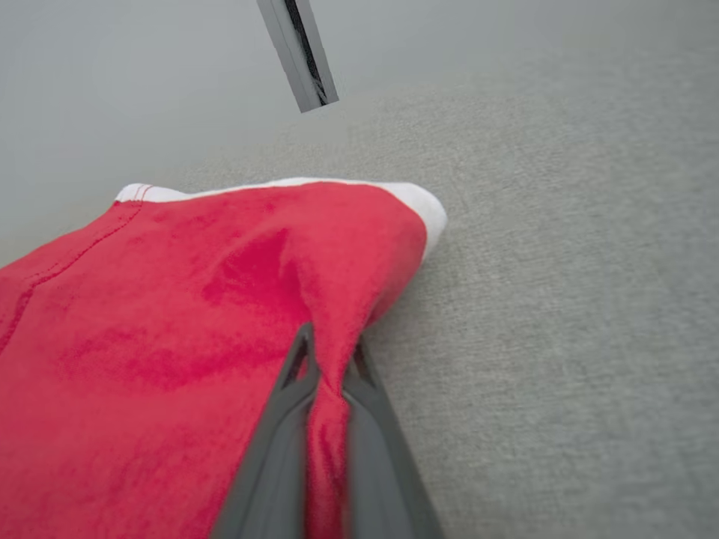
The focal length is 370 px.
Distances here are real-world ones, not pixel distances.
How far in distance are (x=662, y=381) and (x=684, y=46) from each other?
0.765 ft

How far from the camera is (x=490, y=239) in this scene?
158 millimetres

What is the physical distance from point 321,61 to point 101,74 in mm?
326

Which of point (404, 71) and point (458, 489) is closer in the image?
point (458, 489)

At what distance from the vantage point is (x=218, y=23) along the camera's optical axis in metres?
0.48

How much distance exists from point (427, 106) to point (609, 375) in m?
0.20

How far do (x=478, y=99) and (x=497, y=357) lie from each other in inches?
7.25

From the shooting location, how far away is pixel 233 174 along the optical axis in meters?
0.26

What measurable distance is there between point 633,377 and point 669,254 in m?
0.05

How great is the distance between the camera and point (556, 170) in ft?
0.58

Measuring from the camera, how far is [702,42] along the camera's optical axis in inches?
9.13

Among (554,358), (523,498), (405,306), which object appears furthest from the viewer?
(405,306)

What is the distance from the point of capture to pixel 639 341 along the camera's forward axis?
0.387ft

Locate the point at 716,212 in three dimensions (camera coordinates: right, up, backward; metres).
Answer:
(0.128, 0.021, -0.143)

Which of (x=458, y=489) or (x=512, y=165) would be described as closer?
(x=458, y=489)

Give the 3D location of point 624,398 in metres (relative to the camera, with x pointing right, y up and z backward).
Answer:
(0.072, -0.036, -0.109)

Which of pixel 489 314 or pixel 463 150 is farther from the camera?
pixel 463 150

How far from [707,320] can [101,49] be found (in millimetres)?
678

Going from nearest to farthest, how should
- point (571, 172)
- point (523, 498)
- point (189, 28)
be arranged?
point (523, 498), point (571, 172), point (189, 28)

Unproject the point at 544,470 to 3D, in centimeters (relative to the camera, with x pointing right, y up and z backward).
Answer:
(4.8, -5.3, -10.2)

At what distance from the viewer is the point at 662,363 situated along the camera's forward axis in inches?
4.44

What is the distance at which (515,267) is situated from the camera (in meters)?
0.15

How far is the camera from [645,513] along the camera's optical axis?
0.09 metres
